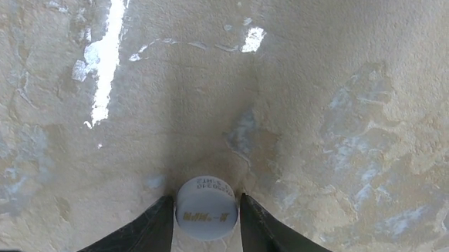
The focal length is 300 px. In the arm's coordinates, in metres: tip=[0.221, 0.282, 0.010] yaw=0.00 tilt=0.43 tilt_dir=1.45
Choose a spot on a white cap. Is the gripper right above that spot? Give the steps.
White cap: pixel (206, 214)
Where the gripper would land: (205, 201)
Offset right in the image ≈ 0.000 m
Offset up in the image ≈ -0.001 m
Image right, in the arm's axes = (cos(yaw), sin(yaw)) = (cos(0.00), sin(0.00)) = (1.000, 0.000)
Image up, in the arm's axes = (-sin(yaw), cos(yaw)) = (0.000, 1.000)
Move = offset right × image right + offset up × image up = 0.000 × (1.000, 0.000) + (-0.001) × (0.000, 1.000) = (0.000, -0.001) m
Goal = tip + move = (0.221, 0.282) + (0.000, -0.001) = (0.221, 0.281) m
Distance to move = √(0.000² + (-0.001)²) = 0.001 m
Lined up (within 0.02 m)? 0.001 < 0.02, so yes
